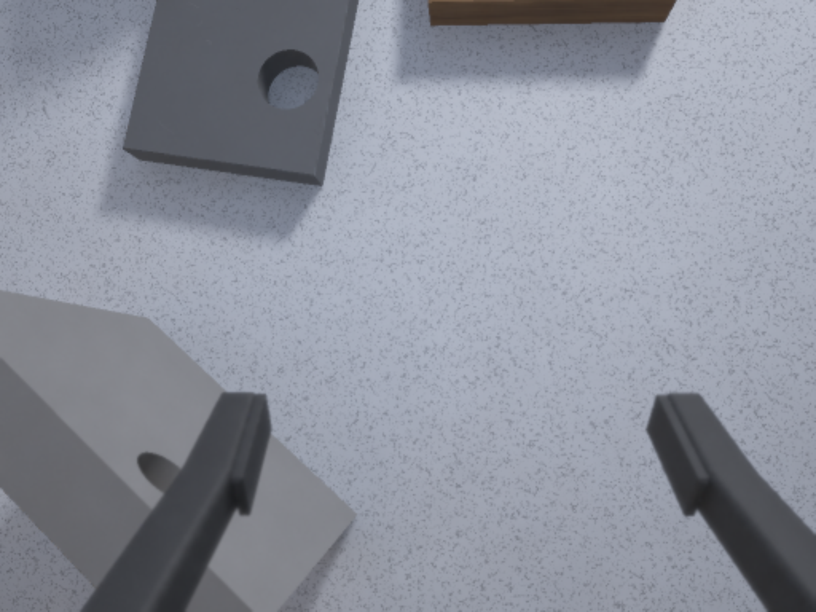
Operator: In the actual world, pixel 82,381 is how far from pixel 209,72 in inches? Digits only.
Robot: 6
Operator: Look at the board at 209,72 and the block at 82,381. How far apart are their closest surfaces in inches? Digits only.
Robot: 3
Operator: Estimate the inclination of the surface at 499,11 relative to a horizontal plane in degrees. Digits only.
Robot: 90
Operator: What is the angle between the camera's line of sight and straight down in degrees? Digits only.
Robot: 9
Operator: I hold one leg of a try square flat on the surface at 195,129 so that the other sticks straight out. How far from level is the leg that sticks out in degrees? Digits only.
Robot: 90
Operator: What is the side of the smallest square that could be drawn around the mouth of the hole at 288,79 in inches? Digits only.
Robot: 1
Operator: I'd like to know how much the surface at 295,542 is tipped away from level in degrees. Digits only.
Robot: 90
